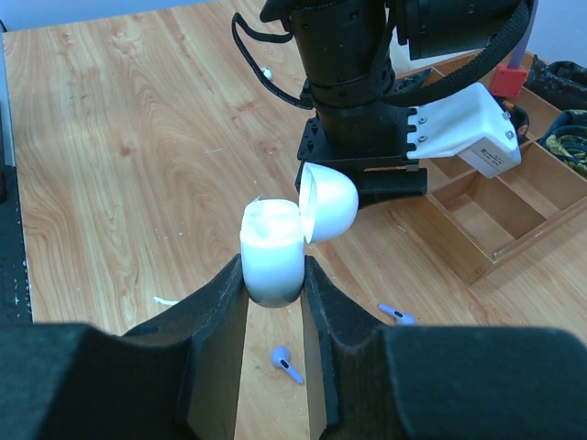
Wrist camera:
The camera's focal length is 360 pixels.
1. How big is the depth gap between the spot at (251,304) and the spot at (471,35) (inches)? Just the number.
5.3
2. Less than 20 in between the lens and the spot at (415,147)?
yes
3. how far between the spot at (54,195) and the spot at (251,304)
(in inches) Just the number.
9.7
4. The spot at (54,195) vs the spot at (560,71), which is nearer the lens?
spot at (54,195)
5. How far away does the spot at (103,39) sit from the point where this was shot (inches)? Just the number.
22.4
